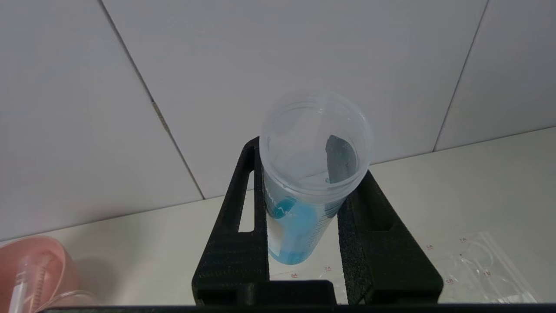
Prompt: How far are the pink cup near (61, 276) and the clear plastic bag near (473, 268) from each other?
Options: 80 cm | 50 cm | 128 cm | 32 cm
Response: 50 cm

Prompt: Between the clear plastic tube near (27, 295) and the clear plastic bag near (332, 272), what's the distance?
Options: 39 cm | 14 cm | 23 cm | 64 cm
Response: 39 cm

